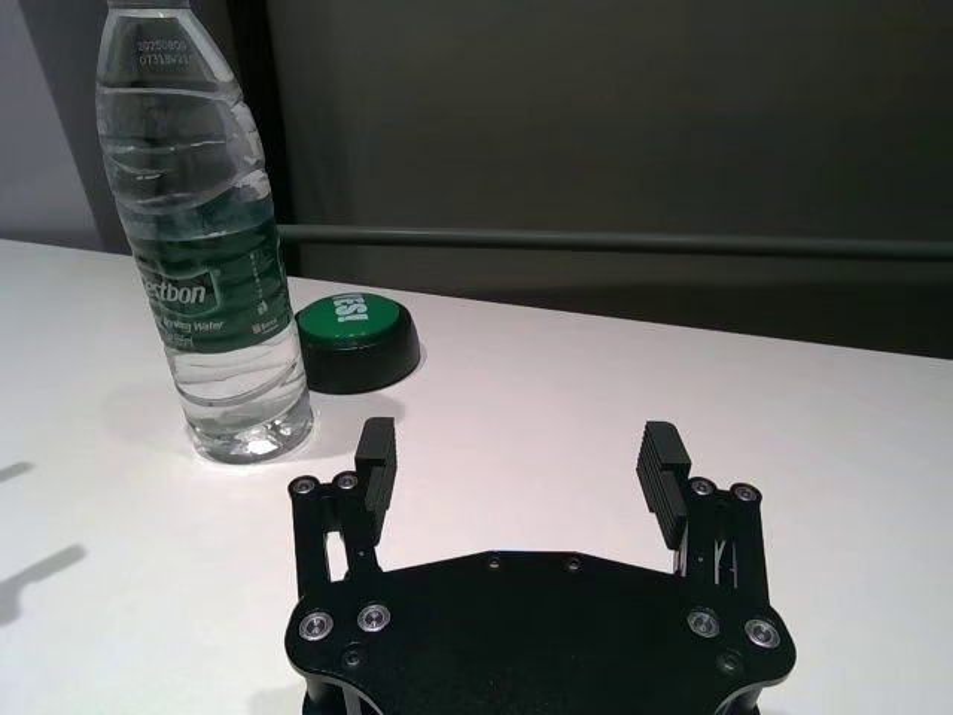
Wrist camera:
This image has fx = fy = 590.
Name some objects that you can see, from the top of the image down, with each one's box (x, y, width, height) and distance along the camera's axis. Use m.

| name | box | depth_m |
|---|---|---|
| clear plastic water bottle | [97, 0, 216, 463] | 0.215 |
| green and black button | [296, 293, 124, 102] | 0.337 |

